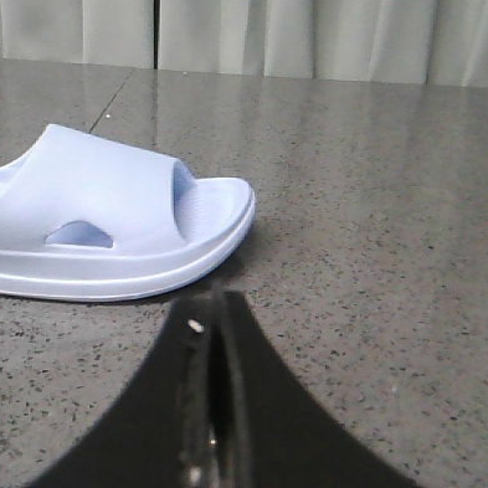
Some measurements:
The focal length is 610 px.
fingers to the slipper near x=41, y=222 forward along the gripper's pointing direction (cm): 15.8
the slipper near x=41, y=222 horizontal side vs hand: left
